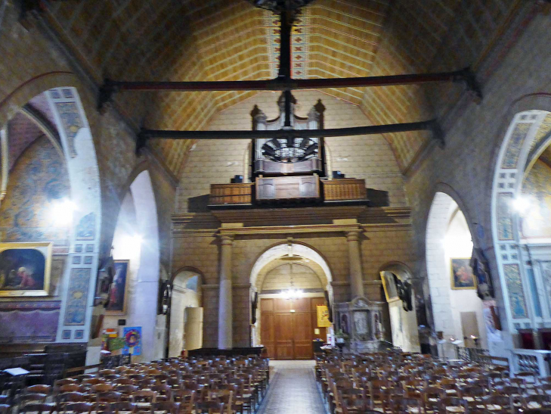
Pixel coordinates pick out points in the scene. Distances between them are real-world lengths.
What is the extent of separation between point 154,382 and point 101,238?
15.5ft

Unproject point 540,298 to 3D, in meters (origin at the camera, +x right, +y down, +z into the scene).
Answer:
(6.26, 2.16, 10.24)

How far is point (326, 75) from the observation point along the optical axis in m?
17.6

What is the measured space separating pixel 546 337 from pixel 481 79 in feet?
19.7

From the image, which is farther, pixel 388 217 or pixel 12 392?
pixel 388 217

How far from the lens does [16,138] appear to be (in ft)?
40.8

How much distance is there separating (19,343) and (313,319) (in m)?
14.8

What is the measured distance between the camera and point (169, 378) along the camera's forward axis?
7.62 m

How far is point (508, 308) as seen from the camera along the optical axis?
9.85m

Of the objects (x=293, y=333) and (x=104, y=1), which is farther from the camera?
(x=293, y=333)

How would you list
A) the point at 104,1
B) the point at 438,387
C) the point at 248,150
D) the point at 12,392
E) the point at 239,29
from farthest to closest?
the point at 248,150 → the point at 239,29 → the point at 104,1 → the point at 12,392 → the point at 438,387

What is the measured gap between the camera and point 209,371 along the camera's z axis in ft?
29.8

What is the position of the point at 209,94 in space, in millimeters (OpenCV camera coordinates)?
(-2577, -4382, 16951)

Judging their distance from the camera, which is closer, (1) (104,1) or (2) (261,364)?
(1) (104,1)

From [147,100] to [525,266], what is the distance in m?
11.2

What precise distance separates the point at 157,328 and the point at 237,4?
11156 mm

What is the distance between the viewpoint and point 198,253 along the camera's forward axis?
17185mm

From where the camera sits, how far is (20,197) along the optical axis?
12493 millimetres

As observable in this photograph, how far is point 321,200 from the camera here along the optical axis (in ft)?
53.9

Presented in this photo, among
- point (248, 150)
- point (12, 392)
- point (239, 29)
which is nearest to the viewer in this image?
point (12, 392)

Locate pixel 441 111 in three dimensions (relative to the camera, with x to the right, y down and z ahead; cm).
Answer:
(485, -278, 1263)

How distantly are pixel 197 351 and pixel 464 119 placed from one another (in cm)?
1115

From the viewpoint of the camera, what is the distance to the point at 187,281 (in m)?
20.2
